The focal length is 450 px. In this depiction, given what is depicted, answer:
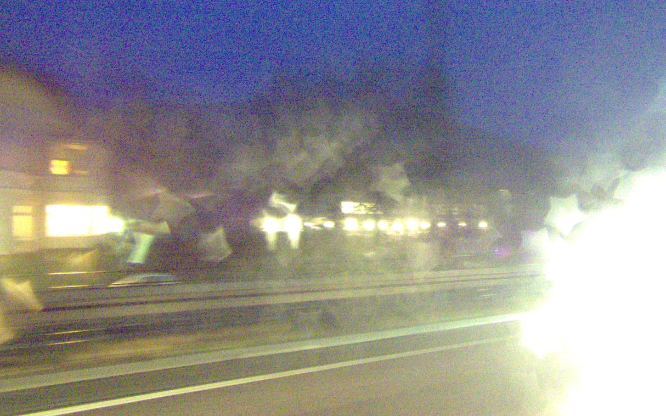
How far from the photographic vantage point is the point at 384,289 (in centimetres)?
646

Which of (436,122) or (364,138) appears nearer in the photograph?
(436,122)

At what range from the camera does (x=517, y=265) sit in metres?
7.84

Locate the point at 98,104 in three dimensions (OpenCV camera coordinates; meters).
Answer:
(-15.46, -6.59, 31.00)

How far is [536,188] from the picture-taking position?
222 ft

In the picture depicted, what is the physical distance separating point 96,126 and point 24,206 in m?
7.17

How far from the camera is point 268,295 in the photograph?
565 cm

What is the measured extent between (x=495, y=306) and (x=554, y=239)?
5309 centimetres

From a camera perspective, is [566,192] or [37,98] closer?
[37,98]

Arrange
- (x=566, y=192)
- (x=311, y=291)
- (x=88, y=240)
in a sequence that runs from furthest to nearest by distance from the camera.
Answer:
(x=566, y=192)
(x=88, y=240)
(x=311, y=291)

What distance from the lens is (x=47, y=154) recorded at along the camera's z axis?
106 ft

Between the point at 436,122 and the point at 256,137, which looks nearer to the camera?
the point at 436,122

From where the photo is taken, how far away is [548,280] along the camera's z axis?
27.4ft

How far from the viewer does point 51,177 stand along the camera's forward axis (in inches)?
1276

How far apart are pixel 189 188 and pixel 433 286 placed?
27181 mm

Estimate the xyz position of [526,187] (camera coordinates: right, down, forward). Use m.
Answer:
(29.96, -3.05, 68.41)

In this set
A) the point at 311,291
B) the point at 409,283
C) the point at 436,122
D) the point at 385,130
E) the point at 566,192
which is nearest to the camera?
the point at 311,291

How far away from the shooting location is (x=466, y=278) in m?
7.36

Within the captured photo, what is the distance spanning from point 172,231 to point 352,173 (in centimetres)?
2889

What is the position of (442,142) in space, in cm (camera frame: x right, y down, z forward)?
(352, -202, 1438)

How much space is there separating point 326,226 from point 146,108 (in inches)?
626

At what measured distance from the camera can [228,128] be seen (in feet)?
109

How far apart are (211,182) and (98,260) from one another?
26.7 feet
